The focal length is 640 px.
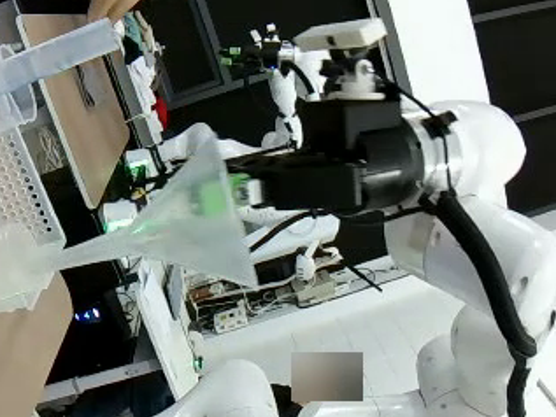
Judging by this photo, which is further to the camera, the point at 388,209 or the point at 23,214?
the point at 23,214

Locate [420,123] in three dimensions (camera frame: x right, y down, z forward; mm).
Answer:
(114, -69, 500)

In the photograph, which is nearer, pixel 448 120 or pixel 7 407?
pixel 448 120

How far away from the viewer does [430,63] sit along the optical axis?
14.527 feet

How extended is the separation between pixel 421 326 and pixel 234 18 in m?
2.605

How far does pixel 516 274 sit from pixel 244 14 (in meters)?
4.381

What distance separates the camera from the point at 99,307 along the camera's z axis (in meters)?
2.813

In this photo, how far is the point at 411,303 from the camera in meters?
4.609

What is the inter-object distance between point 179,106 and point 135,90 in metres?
1.371

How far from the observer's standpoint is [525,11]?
437.3 centimetres

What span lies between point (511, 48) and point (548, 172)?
3.352ft

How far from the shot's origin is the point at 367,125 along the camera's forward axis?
1.545ft

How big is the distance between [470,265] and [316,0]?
4356 mm

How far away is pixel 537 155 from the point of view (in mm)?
4701

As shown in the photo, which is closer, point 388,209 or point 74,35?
point 388,209

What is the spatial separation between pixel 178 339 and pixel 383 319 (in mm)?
2574

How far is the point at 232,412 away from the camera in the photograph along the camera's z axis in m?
0.833

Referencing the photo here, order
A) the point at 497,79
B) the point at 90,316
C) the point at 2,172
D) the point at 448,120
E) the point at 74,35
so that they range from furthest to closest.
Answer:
the point at 497,79
the point at 90,316
the point at 2,172
the point at 74,35
the point at 448,120

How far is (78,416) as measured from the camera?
2.360m

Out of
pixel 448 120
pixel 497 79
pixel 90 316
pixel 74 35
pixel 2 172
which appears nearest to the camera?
pixel 448 120

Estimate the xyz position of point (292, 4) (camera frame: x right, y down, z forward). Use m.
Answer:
(0.131, -1.528, 4.596)

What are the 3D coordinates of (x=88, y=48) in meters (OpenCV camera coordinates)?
(-0.175, -0.156, 0.573)

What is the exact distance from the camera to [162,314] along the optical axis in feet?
7.039
